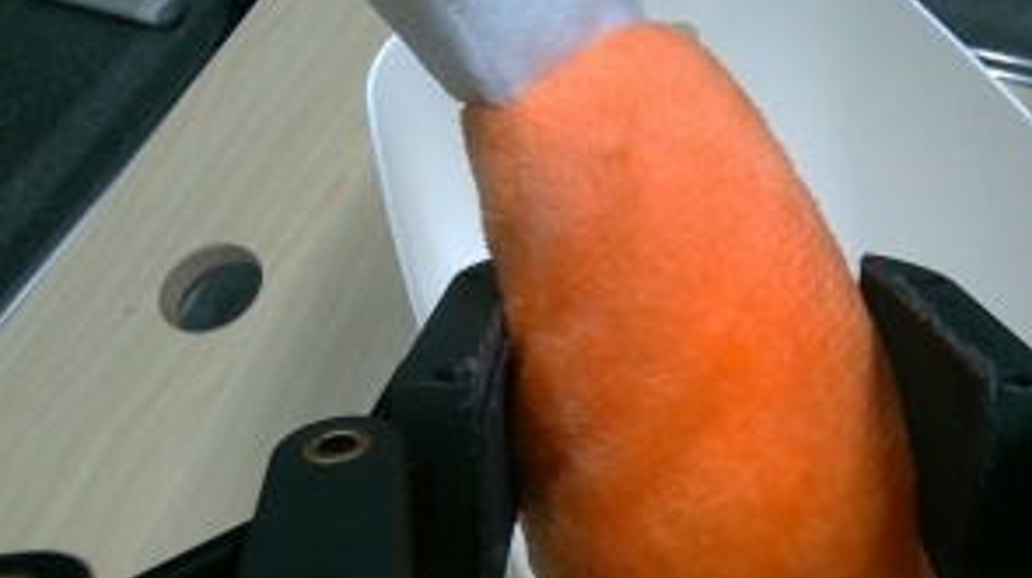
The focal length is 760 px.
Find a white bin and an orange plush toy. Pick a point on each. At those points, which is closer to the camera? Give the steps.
White bin: at (970, 176), depth ≈ 26.1 cm
Orange plush toy: at (711, 373), depth ≈ 8.1 cm
Comparison: 8.1 < 26.1
Closer to the camera: orange plush toy
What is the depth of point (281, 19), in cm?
46.0
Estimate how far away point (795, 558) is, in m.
0.080
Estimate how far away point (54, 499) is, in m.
0.320
